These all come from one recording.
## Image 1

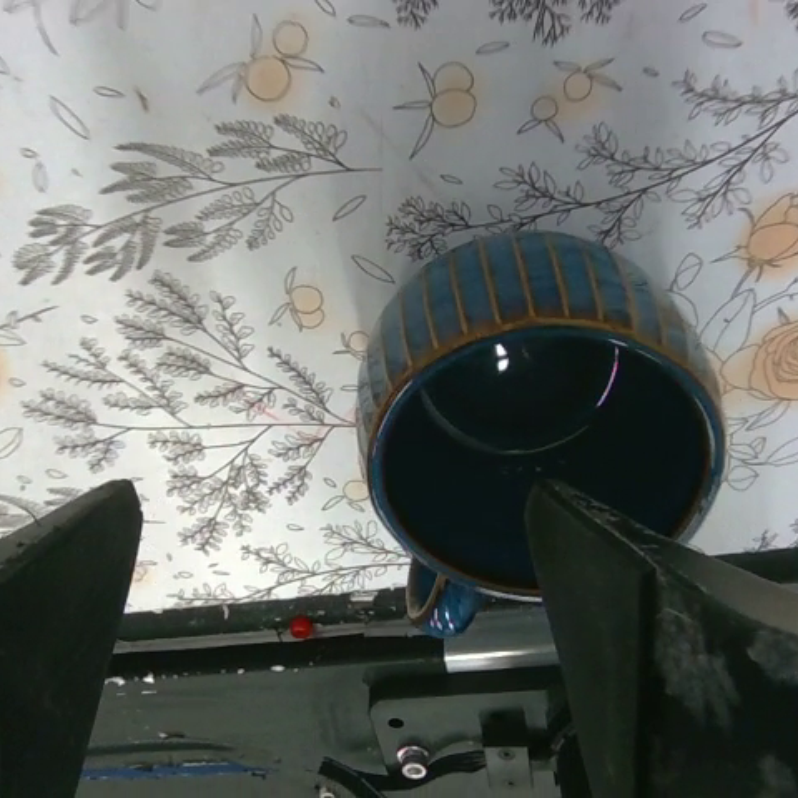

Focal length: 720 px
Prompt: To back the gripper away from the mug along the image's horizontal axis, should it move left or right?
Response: Left

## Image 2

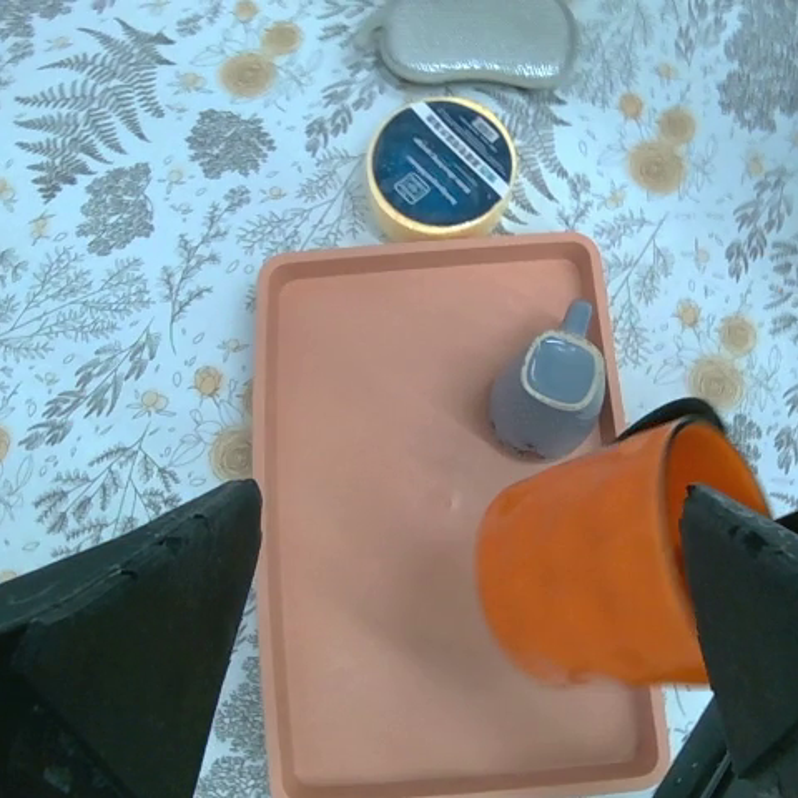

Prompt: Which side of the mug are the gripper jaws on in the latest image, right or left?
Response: Left

